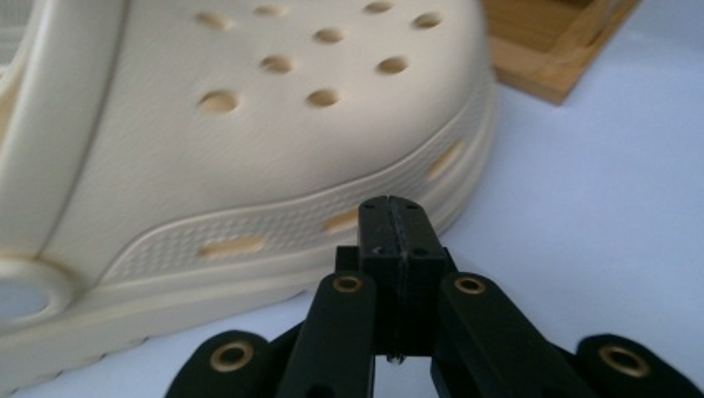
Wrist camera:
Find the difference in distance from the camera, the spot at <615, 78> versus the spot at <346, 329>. Roughly 5 in.
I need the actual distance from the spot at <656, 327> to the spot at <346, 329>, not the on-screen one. Roughly 5 in.
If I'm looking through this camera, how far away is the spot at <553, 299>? Roughly 5 in.
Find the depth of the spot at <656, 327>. Roughly 5 in.
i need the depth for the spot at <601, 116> Roughly 6 in.
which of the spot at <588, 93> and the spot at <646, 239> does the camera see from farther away The spot at <588, 93>.
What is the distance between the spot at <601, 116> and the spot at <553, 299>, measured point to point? Roughly 4 in.
